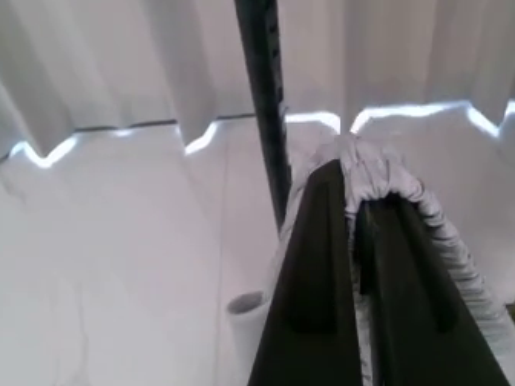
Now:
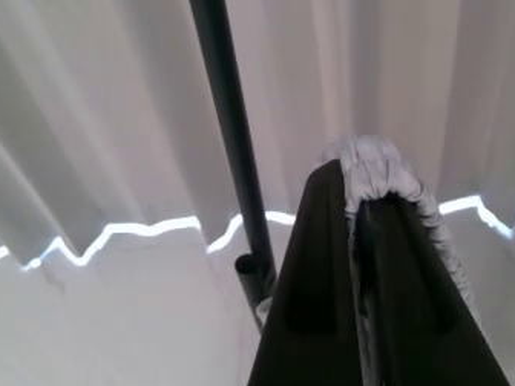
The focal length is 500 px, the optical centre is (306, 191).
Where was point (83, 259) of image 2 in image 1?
[48, 160]
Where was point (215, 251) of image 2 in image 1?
[194, 152]
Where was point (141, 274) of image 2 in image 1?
[113, 178]
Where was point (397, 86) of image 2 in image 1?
out of view
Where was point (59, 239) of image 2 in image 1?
[24, 140]
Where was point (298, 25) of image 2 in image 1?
out of view
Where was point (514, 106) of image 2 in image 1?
out of view
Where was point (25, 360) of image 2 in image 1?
out of view
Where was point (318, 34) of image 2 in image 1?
out of view
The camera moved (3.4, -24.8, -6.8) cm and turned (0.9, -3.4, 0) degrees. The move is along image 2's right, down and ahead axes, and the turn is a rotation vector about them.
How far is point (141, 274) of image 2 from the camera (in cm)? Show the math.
Match in image 1: (113, 178)
Lens distortion: small
Corrected for the turn = (113, 178) rotated by (-0.9, 3.4, 0) degrees = (146, 186)
Parallax in y = 186 - 274 = -88 px
Pixels from centre = 186 - 191 = -5 px
Depth = (focal length * move down - pixels from centre * move ahead) / parallax = (500 * (-24.8) - (-5) * (-6.8)) / (-88) = (-12400 - 34) / (-88) = -12434 / (-88) = 141.3 cm
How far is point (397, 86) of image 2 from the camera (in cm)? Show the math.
Match in image 1: out of view, so can't triangulate
Estimated depth ≈ 115.7 cm
